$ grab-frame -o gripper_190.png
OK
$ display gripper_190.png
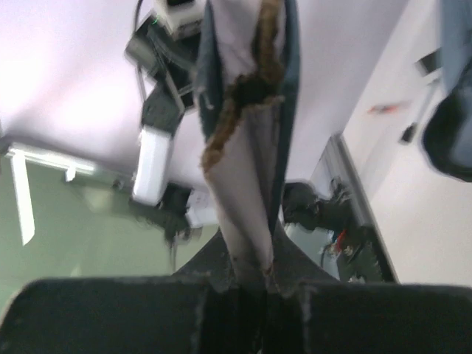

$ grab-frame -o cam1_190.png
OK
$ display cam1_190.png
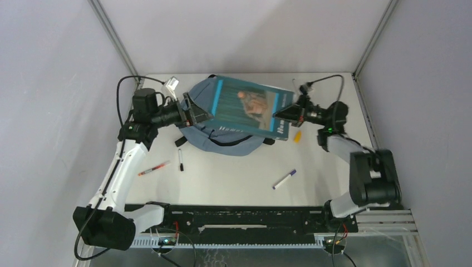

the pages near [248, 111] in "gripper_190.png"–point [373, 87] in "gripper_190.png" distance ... 70.5 cm
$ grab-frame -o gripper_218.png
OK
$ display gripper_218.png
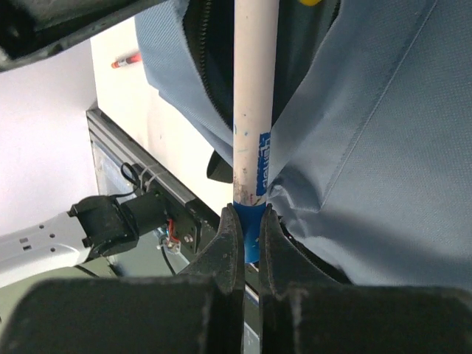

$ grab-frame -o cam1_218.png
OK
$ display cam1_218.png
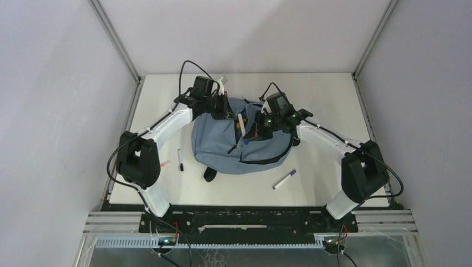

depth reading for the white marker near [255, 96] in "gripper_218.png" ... 11.6 cm
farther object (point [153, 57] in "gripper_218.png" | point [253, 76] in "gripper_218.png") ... point [153, 57] in "gripper_218.png"
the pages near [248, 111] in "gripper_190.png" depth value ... 6.8 cm
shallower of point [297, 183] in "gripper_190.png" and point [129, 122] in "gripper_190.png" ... point [297, 183] in "gripper_190.png"
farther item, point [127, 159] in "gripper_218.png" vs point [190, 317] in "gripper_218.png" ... point [127, 159] in "gripper_218.png"
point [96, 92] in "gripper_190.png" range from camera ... 86.5 cm
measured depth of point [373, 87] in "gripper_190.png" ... 67.9 cm
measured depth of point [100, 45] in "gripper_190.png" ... 78.9 cm
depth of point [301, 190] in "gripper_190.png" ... 62.7 cm
